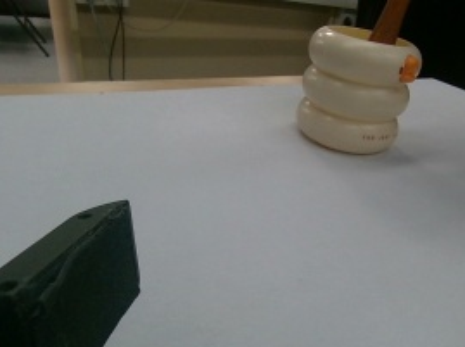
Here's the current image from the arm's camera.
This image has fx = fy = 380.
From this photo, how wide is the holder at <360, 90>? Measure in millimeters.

98

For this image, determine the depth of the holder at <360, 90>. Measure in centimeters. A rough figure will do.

32

